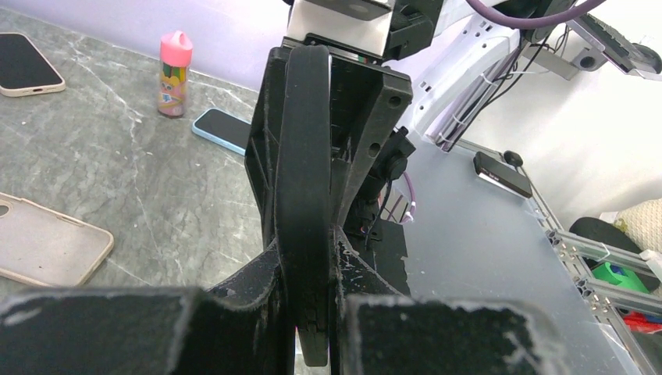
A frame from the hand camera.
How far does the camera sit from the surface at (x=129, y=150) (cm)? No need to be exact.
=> 47 cm
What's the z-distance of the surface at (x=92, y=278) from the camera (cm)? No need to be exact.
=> 34 cm
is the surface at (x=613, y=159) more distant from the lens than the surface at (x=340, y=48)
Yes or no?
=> yes
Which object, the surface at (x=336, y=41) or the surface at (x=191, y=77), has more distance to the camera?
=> the surface at (x=191, y=77)
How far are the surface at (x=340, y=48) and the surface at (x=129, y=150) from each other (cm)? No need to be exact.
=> 40 cm
